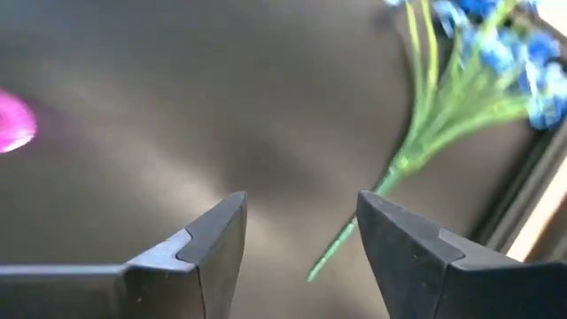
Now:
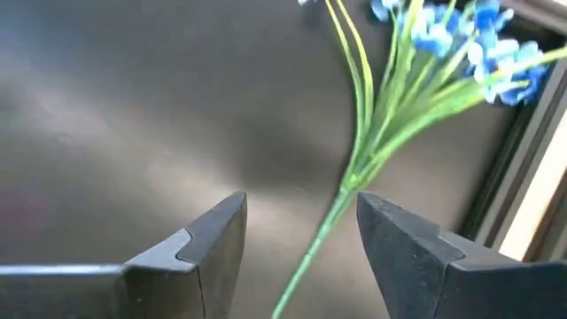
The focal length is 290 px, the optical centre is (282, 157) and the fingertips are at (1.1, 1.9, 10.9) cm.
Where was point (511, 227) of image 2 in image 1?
[520, 233]
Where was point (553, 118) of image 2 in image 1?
out of view
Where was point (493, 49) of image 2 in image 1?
[544, 74]
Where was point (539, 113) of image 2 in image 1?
[558, 141]
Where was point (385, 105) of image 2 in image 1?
[442, 105]
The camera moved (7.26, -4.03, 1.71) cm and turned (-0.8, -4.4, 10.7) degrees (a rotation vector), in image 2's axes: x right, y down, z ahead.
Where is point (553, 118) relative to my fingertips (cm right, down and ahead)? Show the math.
Match in image 1: out of view, so can't triangulate
Depth by eye: about 21.8 cm
Right of the camera: about 20.7 cm
Down from the camera: about -3.0 cm
From the fingertips = (right, down, depth) - fingertips = (20.7, -3.0, 21.8) - (1.1, 1.9, 10.9) = (19.6, -4.9, 10.9) cm
Between the fingers? no
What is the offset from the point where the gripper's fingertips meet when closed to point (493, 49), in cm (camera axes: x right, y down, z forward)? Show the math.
Match in image 1: (544, 74)
Lens distortion: small
Corrected for the turn = (544, 74) rotated by (0.8, 4.4, -10.7) degrees = (566, 10)
Parallax in x = 566 - 493 = 73 px
Pixels from centre = 566 - 282 = 284 px
Depth = (focal length * move right - pixels from centre * move ahead) / parallax = (290 * 7.26 - 284 * 1.71) / 73 = (2105.4 - 485.64) / 73 = 1619.76 / 73 = 22.2 cm
Right of the camera: about 16.4 cm
Down from the camera: about -8.4 cm
From the fingertips = (right, down, depth) - fingertips = (16.4, -8.4, 22.2) - (1.1, 1.9, 10.9) = (15.3, -10.3, 11.3) cm
Between the fingers? no
